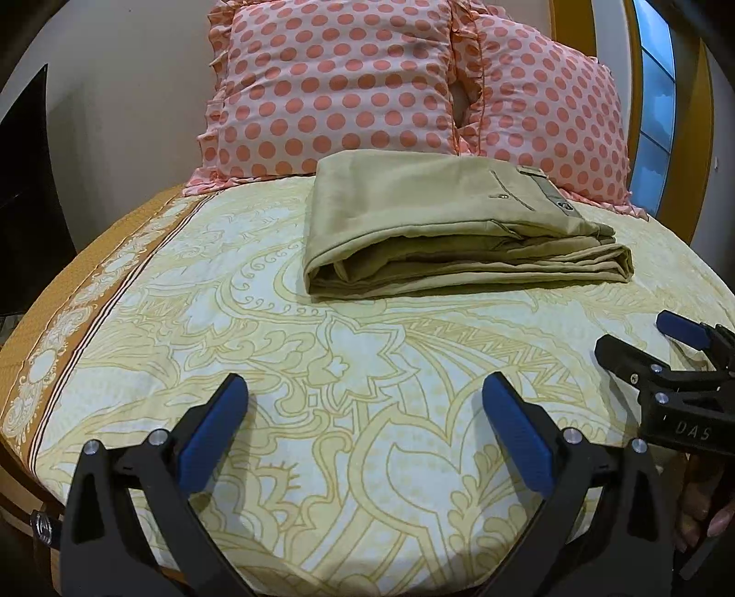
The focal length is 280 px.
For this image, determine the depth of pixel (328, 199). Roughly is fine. 21 cm
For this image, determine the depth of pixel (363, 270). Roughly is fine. 17 cm
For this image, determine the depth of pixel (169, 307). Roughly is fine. 16 cm
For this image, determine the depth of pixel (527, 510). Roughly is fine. 7 cm
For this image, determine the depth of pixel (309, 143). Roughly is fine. 39 cm
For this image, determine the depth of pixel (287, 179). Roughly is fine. 40 cm
